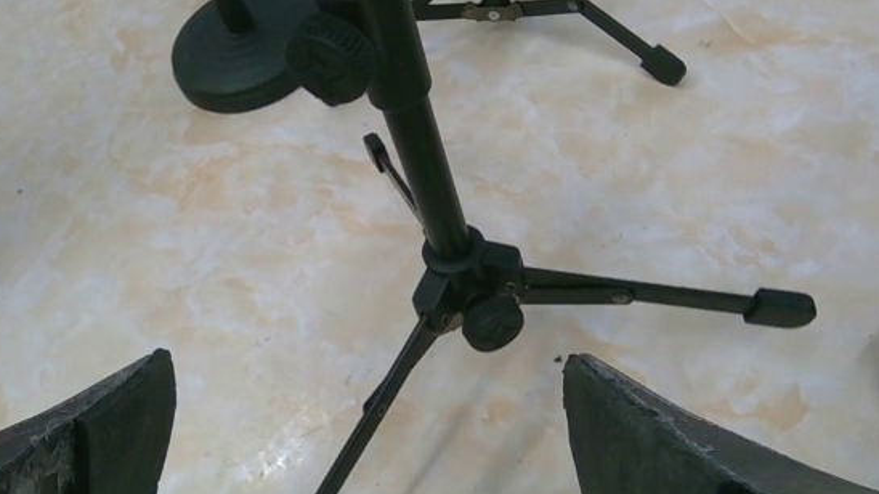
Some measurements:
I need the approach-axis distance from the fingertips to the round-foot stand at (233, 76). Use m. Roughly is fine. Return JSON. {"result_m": 0.29}
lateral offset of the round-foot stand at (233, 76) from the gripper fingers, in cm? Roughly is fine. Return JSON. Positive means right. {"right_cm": -9}
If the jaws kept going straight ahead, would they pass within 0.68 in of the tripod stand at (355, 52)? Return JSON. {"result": false}
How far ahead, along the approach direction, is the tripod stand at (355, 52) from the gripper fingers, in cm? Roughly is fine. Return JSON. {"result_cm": 6}
